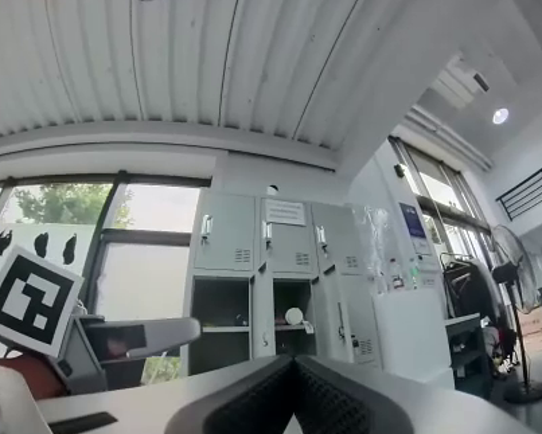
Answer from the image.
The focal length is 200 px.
Out of the surface at column 296, row 75 and the surface at column 158, row 308, closest to the camera is the surface at column 158, row 308.
The distance between the lens and the surface at column 478, row 246 is 2.77 metres.
Measured from the camera, the surface at column 475, row 278 is 1.42 metres away.
In this photo, of the surface at column 252, row 272 and the surface at column 166, row 301, the more distant one is the surface at column 166, row 301.
In this image, the depth of the surface at column 464, row 344 is roughly 1.07 metres.
